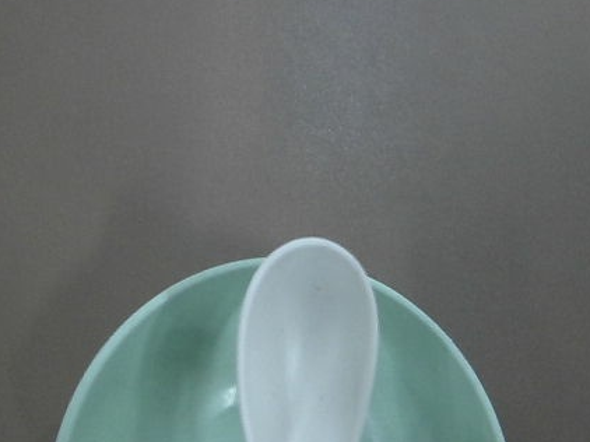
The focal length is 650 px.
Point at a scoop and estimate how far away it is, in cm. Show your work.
Pixel: (309, 336)
Edge pixels: (239, 399), (368, 399)
Span in pixels = 368 - 239 = 129 px
Actual span ~ 3.2 cm
Distance from the camera = focal length * actual span / span in pixels = 650 * 3.2 / 129 = 16.1 cm
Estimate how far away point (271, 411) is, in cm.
15.9
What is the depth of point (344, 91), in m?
0.30
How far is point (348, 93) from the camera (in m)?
0.30
